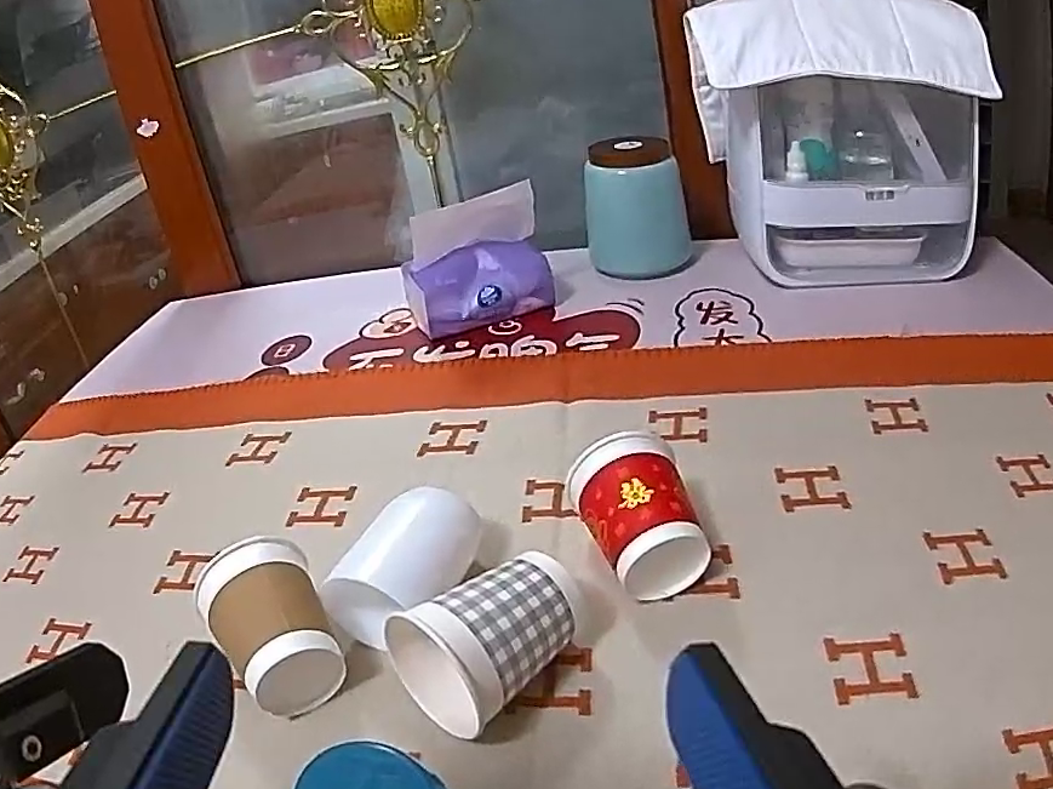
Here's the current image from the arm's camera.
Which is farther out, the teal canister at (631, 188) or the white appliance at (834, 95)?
the teal canister
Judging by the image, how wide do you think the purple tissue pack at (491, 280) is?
8.1 centimetres
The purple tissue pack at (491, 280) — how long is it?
14.1 centimetres
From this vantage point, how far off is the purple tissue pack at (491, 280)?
70.4 centimetres
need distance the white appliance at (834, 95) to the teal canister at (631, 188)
22.8 centimetres
